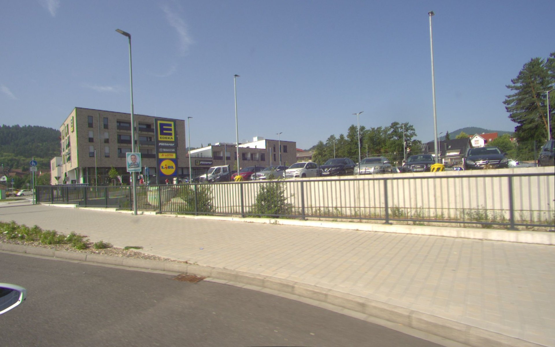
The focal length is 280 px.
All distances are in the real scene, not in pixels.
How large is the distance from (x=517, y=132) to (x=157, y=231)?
80871 millimetres

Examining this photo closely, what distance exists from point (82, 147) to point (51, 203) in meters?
49.2

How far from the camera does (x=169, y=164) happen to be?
114 ft

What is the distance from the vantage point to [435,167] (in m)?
14.3

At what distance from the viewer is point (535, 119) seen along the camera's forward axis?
61187 mm

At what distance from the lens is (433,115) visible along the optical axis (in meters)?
14.4

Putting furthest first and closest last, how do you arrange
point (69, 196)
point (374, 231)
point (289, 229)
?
point (69, 196), point (289, 229), point (374, 231)

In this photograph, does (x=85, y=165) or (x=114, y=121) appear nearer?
(x=85, y=165)

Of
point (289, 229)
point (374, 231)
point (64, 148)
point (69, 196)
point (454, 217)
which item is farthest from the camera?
point (64, 148)

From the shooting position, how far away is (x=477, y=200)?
42.9 feet

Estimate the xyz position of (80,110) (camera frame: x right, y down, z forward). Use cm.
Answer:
(-4201, -1399, 6034)

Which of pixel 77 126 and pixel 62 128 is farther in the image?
pixel 62 128

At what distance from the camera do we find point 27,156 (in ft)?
67.5

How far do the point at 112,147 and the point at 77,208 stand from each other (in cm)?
5489

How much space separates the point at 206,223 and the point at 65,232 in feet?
14.1

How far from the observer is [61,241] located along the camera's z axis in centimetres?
702

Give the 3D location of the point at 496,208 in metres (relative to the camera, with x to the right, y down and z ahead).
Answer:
(9.81, 1.27, 12.76)

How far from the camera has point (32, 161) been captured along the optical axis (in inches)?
814

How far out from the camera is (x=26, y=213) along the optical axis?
1479cm

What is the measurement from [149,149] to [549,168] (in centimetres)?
7452

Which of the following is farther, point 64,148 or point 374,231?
point 64,148

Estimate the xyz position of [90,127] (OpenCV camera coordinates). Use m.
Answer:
(-40.65, -10.66, 61.48)

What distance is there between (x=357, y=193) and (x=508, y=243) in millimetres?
10679
